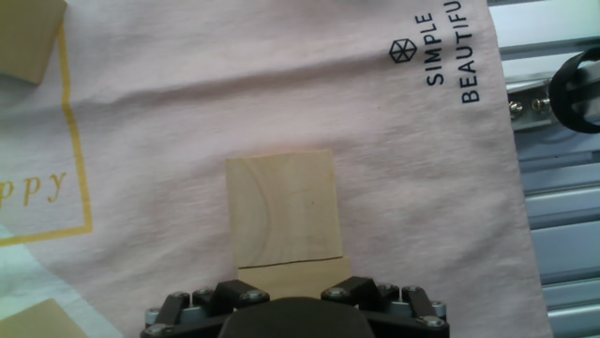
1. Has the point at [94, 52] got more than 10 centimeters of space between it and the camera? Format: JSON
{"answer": true}
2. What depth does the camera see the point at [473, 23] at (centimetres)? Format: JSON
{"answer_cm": 29.1}
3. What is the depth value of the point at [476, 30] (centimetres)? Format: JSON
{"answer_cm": 29.1}
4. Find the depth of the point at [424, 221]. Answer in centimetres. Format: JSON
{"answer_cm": 29.0}
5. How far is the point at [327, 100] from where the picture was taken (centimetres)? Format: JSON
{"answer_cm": 29.2}
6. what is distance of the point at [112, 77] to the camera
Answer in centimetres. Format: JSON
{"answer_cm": 28.7}
